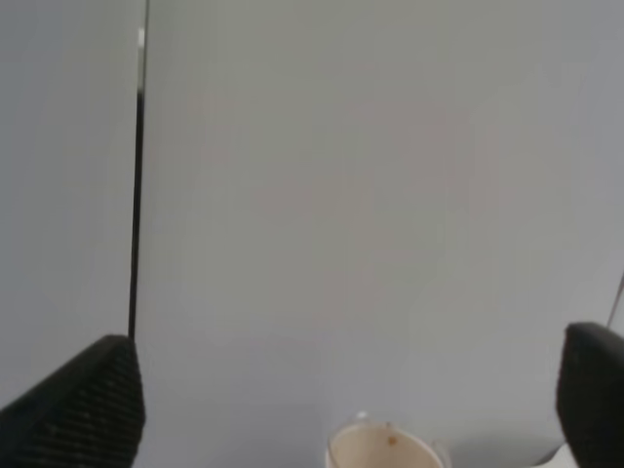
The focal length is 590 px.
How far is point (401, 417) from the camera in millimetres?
530
